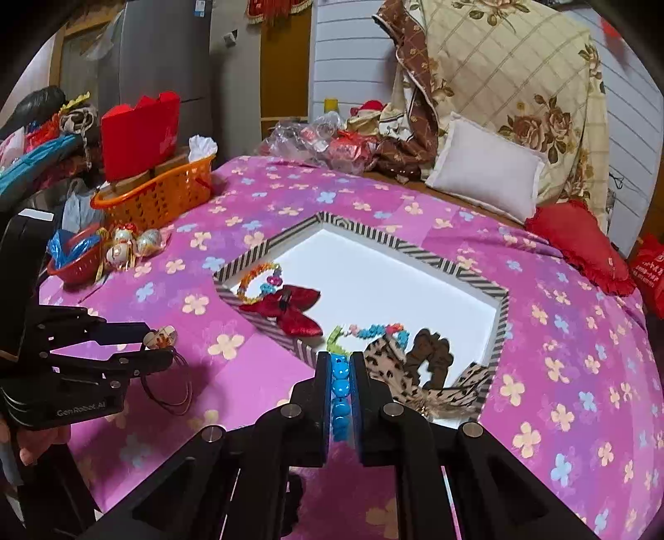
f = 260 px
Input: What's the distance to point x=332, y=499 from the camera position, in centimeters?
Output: 15.8 centimeters
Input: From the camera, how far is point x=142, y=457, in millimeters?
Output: 157 millimeters
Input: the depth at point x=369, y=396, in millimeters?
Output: 81 millimeters
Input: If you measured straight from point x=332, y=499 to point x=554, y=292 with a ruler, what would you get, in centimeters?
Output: 50.4 centimeters
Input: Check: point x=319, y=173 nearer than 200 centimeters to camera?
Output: yes
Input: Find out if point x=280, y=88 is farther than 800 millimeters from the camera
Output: yes
